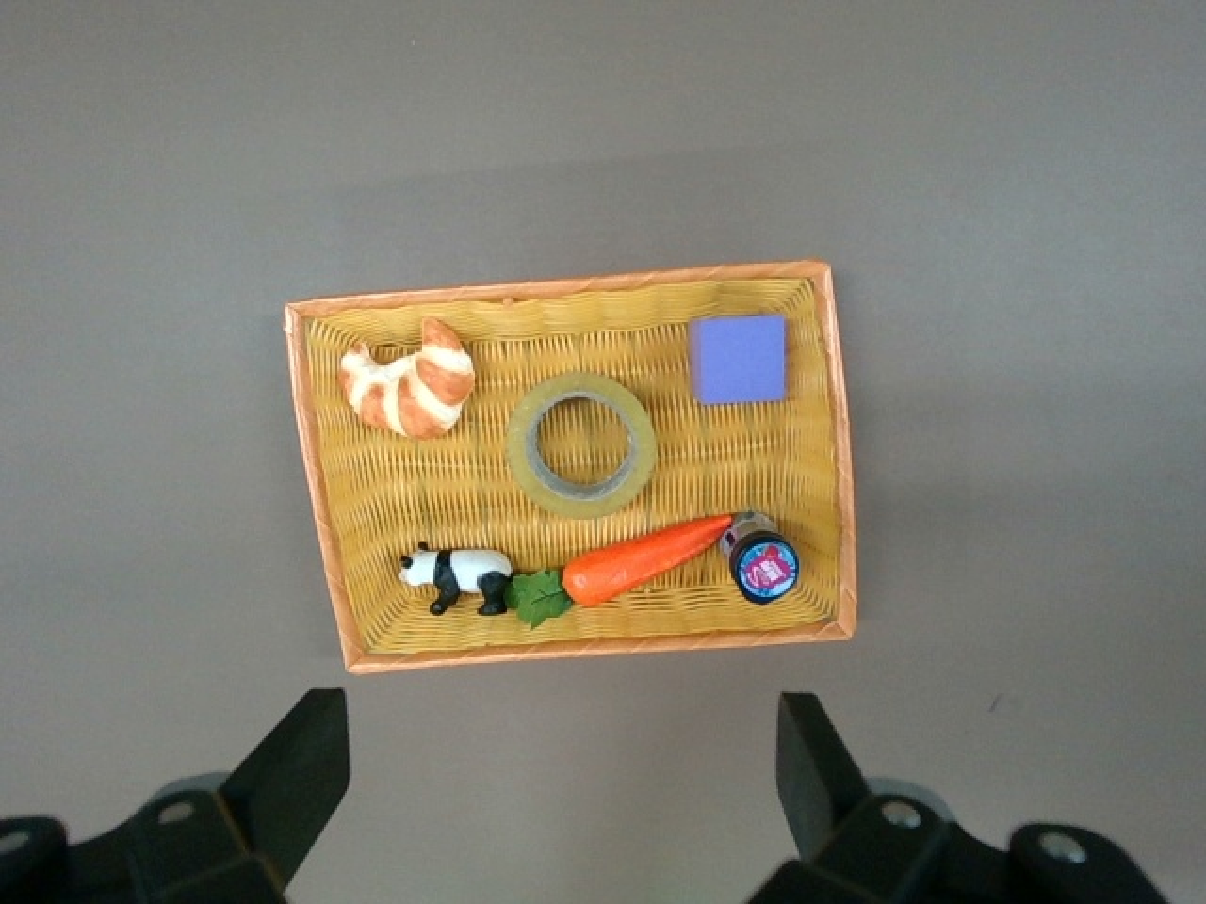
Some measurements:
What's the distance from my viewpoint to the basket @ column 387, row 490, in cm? I'd estimate 59.2 cm.
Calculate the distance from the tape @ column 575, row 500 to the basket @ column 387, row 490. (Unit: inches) That's roughly 6.3 in.
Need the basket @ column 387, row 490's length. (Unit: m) Roughly 0.394 m at its longest.
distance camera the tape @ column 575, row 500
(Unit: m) I'd say 0.550 m.
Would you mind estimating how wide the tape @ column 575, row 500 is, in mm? I'd put it at 109 mm.
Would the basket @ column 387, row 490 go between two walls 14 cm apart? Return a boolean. False
